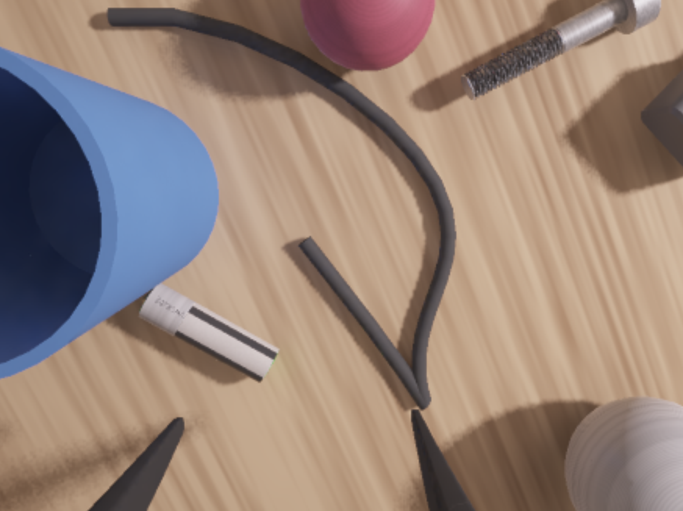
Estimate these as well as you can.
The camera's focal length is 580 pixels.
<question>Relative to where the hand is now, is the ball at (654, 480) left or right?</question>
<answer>Looks like right.</answer>
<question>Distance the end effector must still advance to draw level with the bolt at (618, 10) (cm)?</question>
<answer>Around 4.9 cm forward.</answer>
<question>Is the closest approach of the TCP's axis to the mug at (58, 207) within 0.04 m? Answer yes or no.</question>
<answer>No.</answer>
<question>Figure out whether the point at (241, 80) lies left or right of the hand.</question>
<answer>It's left for the point at (241, 80).</answer>
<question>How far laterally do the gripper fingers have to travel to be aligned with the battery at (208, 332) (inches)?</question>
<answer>1.4 in to the left or so.</answer>
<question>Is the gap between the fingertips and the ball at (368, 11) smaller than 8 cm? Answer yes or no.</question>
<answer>No.</answer>
